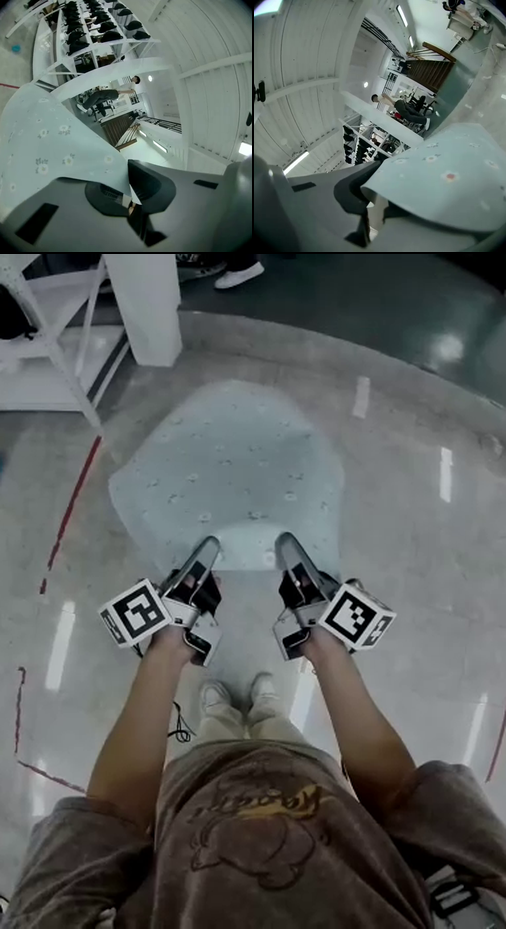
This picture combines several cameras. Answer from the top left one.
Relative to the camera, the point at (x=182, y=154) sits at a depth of 253 centimetres.
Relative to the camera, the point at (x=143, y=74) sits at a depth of 641 centimetres.
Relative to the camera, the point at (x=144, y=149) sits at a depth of 449 centimetres.
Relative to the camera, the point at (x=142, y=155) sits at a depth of 407 centimetres.
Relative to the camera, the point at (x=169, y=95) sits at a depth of 535 centimetres.
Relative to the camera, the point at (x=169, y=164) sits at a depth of 291 centimetres.
